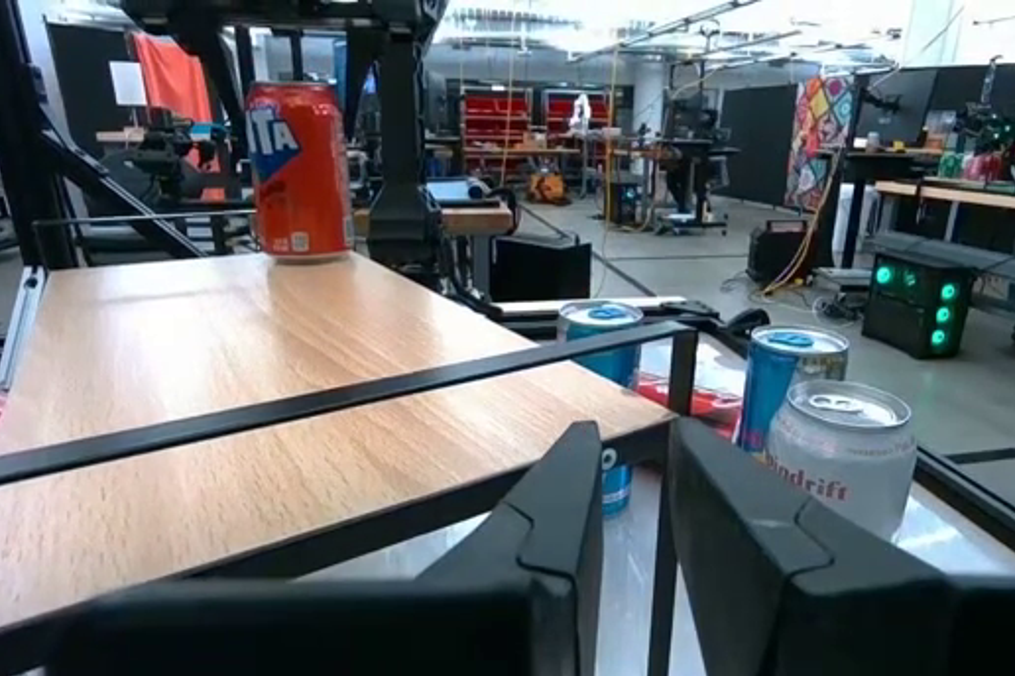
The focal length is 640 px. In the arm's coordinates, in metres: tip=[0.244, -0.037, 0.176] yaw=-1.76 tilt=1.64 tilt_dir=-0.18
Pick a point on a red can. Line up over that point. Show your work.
Red can: at (296, 168)
Spot straight below the gripper: (619, 633)
Offset right in the picture: about -0.207 m
Offset up in the picture: about 0.368 m
Picture right, in the arm's axes = (cos(yaw), sin(yaw)) = (cos(-1.76), sin(-1.76)) = (-0.188, -0.982)
Picture up, in the arm's axes = (-sin(yaw), cos(yaw)) = (0.982, -0.188)
Move = offset right * picture right + offset up * picture up = -0.207 * (-0.188, -0.982) + 0.368 * (0.982, -0.188) = (0.400, 0.134) m
New position = tip + move = (0.244, -0.037) + (0.400, 0.134) = (0.644, 0.097) m
Length of the move = sqrt(0.400^2 + 0.134^2) = 0.422 m
Lined up before moving (within 0.02 m)? 0.422 >= 0.02, so no
